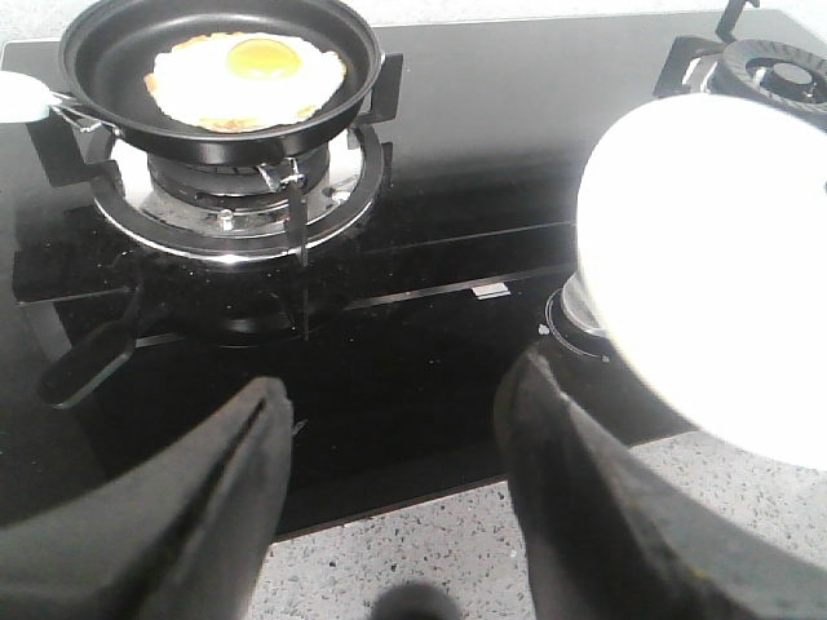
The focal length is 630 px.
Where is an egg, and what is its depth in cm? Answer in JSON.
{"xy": [225, 83], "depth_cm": 33.9}
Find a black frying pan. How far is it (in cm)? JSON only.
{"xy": [110, 45], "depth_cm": 35.3}
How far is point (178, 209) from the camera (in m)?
0.358
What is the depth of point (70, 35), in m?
0.331
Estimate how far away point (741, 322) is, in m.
0.258
